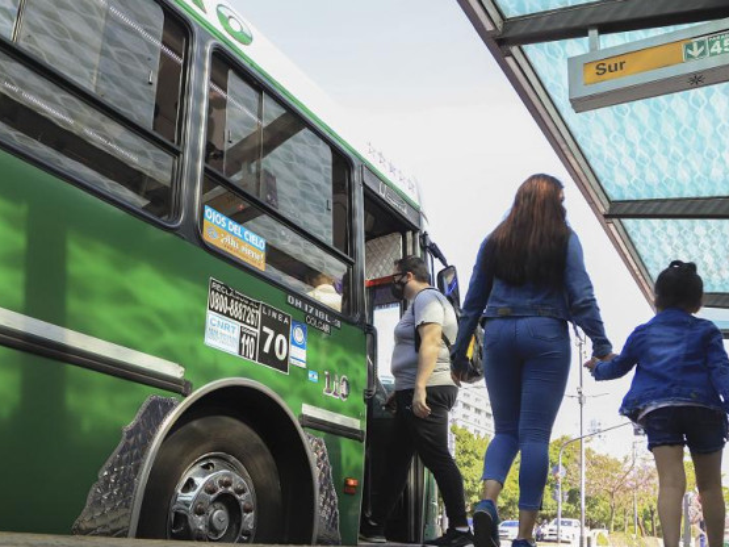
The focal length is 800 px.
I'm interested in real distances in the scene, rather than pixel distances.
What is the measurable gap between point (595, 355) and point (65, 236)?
2443mm

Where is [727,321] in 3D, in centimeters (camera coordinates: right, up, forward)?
(630, -83, 1416)

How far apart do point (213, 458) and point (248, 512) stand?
0.30m

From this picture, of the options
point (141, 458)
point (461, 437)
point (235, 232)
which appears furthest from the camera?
point (461, 437)

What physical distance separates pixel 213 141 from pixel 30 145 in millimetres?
989

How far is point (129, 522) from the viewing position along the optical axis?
2.87 metres

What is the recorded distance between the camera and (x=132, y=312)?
2984 millimetres

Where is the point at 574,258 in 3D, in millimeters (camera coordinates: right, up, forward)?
(936, 67, 3603)

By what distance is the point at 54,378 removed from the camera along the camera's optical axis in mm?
2651

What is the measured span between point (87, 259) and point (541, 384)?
192cm

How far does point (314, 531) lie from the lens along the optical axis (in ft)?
12.4

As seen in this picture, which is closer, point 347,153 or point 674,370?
point 674,370

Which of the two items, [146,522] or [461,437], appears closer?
[146,522]

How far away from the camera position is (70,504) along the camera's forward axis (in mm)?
2667

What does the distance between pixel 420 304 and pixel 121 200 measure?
7.07 feet

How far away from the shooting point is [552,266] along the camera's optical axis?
11.8 ft

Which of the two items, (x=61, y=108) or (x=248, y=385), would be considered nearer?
(x=61, y=108)

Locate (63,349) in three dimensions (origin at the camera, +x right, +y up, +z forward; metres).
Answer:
(-1.03, -0.26, 2.69)

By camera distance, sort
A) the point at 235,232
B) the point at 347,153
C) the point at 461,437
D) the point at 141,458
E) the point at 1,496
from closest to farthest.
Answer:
the point at 1,496
the point at 141,458
the point at 235,232
the point at 347,153
the point at 461,437

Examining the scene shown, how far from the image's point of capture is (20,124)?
8.82 ft

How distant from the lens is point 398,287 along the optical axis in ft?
17.5

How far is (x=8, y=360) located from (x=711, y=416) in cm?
309

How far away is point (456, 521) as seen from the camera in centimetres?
476
